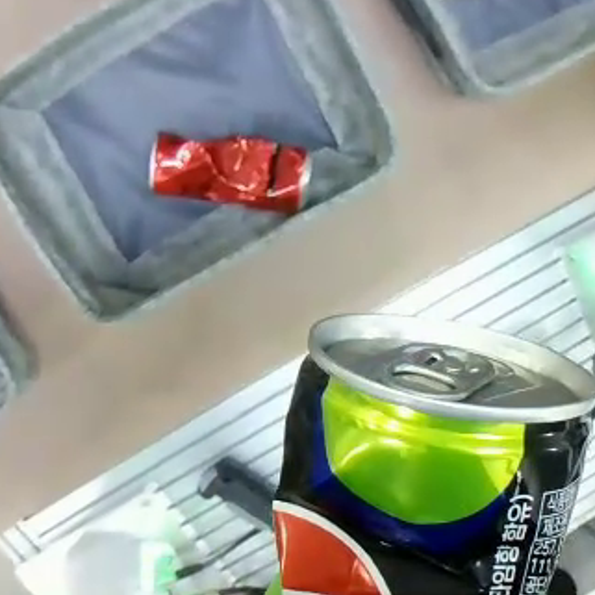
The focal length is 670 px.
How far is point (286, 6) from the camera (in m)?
0.495
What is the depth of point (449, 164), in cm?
61.6
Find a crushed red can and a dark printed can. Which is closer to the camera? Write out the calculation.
Crushed red can: pixel (251, 171), depth ≈ 50.4 cm
Dark printed can: pixel (432, 462), depth ≈ 11.3 cm
Compare the depths: 11.3 < 50.4
Closer to the camera: dark printed can
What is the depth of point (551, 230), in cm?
74.3
